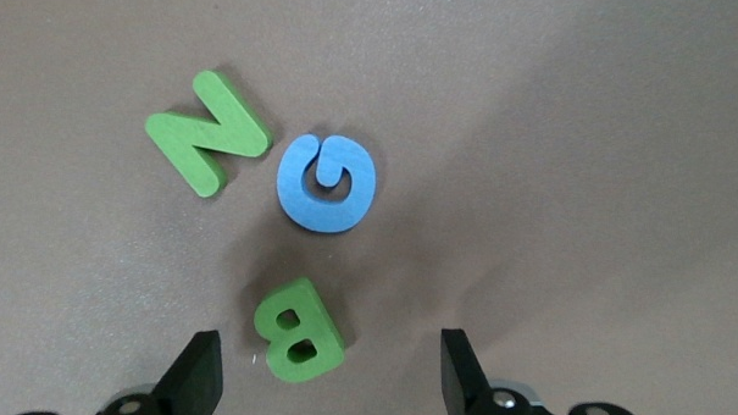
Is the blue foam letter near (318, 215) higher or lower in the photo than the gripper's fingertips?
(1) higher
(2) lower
1
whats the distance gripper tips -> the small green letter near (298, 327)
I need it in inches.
0.7 inches
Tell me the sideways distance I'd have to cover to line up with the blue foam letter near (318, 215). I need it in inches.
0.1 inches left
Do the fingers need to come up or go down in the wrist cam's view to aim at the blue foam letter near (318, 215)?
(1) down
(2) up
2
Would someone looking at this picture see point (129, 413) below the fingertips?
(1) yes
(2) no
1
